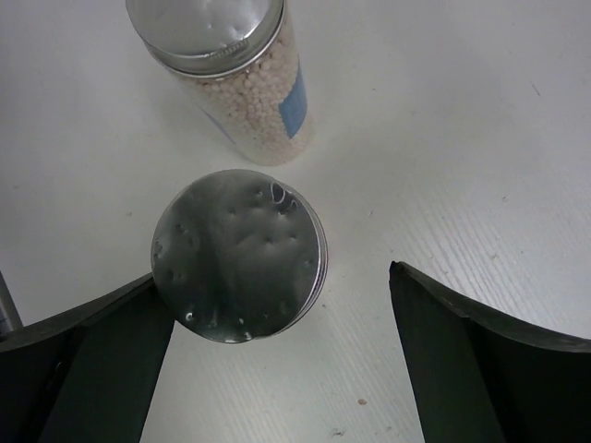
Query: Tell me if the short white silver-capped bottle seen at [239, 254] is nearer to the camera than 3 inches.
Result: no
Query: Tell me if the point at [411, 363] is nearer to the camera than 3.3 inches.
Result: no
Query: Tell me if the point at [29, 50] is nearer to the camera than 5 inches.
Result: no
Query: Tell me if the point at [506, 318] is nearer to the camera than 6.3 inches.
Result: yes
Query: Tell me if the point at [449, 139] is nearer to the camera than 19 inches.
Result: yes
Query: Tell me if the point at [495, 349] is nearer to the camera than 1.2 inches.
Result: no
